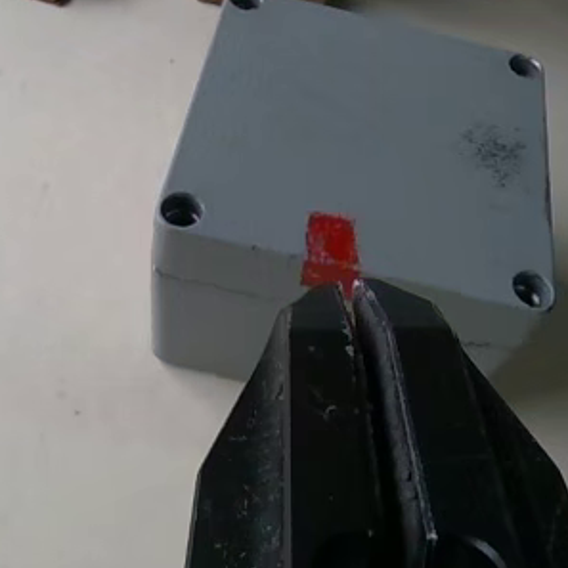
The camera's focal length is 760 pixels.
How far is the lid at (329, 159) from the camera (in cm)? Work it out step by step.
True size ≈ 7.5 cm
Edges: (184, 126), (547, 210)
Size in pixels = √((547 − 184)² + (210 − 126)²) = 373 px
Depth = focal length × true size ÷ size in pixels = 760 × 7.5 ÷ 373 = 15.3 cm
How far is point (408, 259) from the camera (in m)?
0.140
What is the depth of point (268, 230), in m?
0.140
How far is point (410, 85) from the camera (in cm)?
16.6
